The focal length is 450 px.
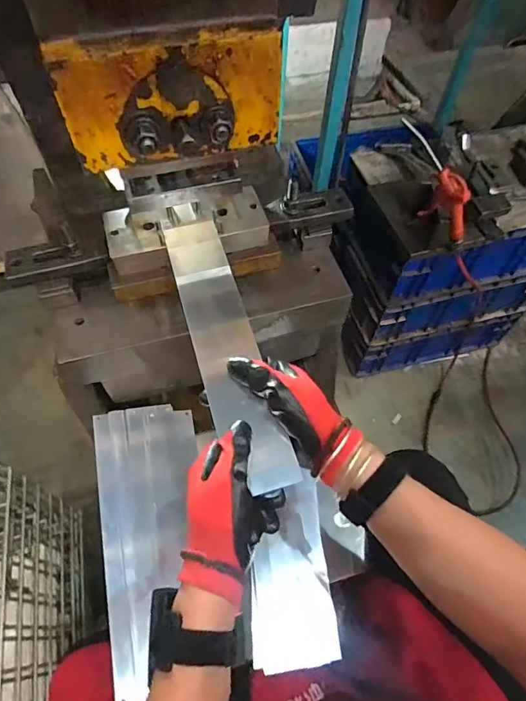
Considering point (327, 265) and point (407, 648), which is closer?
point (407, 648)

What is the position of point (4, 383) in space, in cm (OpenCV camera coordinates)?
(-73.0, 9.5, 126.4)

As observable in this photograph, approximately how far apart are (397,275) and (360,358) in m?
0.362

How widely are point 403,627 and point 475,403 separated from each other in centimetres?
96.4

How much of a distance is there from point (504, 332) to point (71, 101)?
1314 millimetres

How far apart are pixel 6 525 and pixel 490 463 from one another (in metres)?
1.070

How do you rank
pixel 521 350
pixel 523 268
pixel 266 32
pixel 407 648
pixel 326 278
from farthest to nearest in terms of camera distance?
1. pixel 521 350
2. pixel 523 268
3. pixel 326 278
4. pixel 407 648
5. pixel 266 32

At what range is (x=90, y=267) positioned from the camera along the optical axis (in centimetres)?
52.4

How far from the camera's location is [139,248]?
19.92 inches

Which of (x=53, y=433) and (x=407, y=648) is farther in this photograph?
(x=53, y=433)

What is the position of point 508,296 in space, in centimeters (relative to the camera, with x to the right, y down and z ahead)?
(61.1, -13.4, 110.8)

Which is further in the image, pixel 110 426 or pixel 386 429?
pixel 386 429

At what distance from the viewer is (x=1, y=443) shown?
1.164 metres

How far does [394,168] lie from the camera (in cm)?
95.7

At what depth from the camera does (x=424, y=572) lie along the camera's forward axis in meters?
0.352

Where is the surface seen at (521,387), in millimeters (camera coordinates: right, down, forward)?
(731, 106, 1261)

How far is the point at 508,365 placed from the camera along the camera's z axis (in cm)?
130.3

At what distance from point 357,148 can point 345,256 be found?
0.257m

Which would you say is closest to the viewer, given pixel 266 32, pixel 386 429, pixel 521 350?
pixel 266 32

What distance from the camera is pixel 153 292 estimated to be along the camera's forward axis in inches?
21.61

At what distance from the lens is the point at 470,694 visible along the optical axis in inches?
15.14

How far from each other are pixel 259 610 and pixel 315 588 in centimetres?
6.6

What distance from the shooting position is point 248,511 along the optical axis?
362 mm
